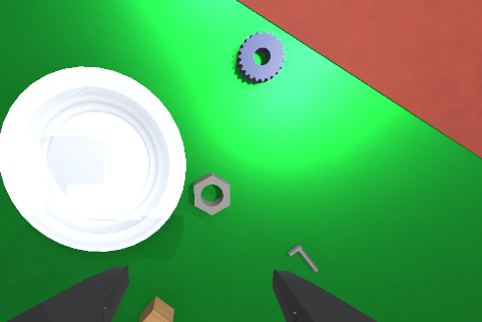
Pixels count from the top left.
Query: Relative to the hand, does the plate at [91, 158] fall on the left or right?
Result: left
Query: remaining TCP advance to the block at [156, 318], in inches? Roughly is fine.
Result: around 5 in
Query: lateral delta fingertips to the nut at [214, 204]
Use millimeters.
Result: right 11 mm
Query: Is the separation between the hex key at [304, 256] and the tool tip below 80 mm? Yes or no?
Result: no
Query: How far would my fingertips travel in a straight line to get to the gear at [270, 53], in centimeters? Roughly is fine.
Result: around 19 cm
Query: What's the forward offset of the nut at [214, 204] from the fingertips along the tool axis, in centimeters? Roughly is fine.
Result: around 15 cm
